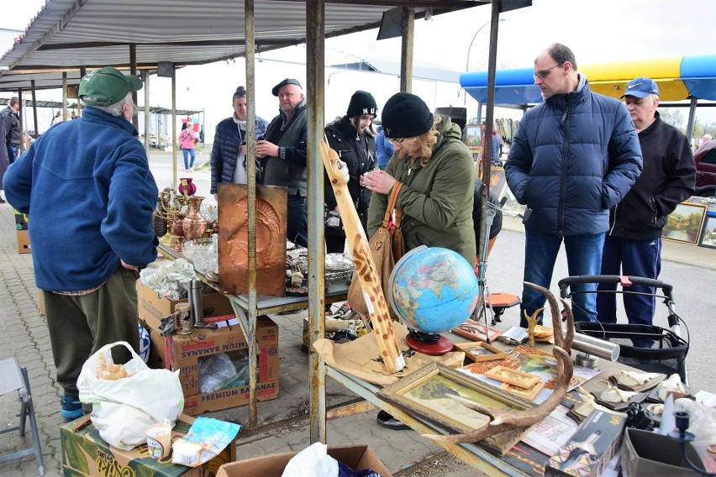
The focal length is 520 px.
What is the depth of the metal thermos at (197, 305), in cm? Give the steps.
Opposite edges: (194, 277), (197, 327)
Real size parallel to the image plane ≈ 33.5 cm
Size in pixels = sqrt((197 - 194)^2 + (327 - 277)^2) = 50 px
Distance = focal length * real size / size in pixels = 520 * 33.5 / 50 = 348.4 cm
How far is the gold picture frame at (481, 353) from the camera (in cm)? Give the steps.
Opposite edges: (454, 345), (507, 356)
Real size parallel to the image plane ≈ 22.5 cm
Size in pixels = sqrt((507 - 454)^2 + (356 - 345)^2) = 54 px
Distance = focal length * real size / size in pixels = 520 * 22.5 / 54 = 216.7 cm
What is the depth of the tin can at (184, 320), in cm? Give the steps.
Opposite edges: (182, 301), (185, 334)
Real size parallel to the image plane ≈ 21.5 cm
Size in pixels = sqrt((185 - 182)^2 + (334 - 301)^2) = 33 px
Distance = focal length * real size / size in pixels = 520 * 21.5 / 33 = 338.8 cm
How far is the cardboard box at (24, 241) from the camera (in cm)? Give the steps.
Opposite edges: (22, 230), (24, 253)
Real size parallel to the image plane ≈ 34.6 cm
Size in pixels = sqrt((24 - 22)^2 + (253 - 230)^2) = 23 px
Distance = focal length * real size / size in pixels = 520 * 34.6 / 23 = 782.3 cm
